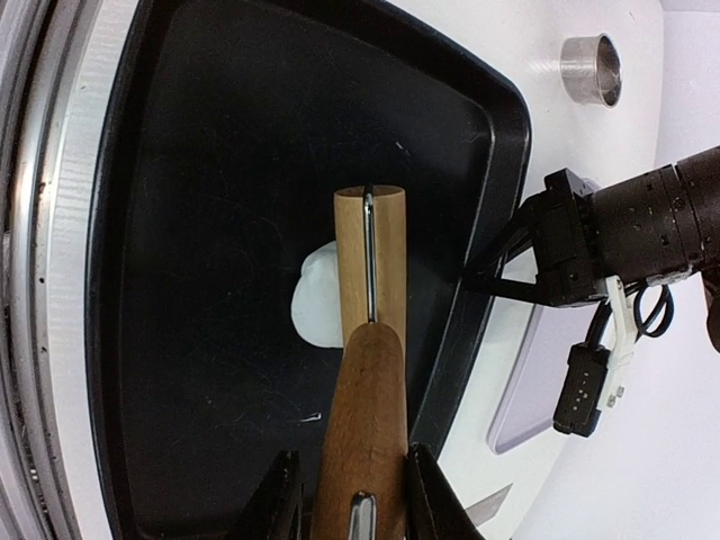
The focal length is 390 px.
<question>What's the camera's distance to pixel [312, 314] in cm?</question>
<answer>~19.7 cm</answer>
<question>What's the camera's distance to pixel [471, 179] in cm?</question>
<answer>~24.7 cm</answer>
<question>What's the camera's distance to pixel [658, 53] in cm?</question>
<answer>~44.0 cm</answer>
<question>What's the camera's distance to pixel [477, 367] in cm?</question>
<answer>~31.6 cm</answer>
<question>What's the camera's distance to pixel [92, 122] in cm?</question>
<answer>~12.4 cm</answer>
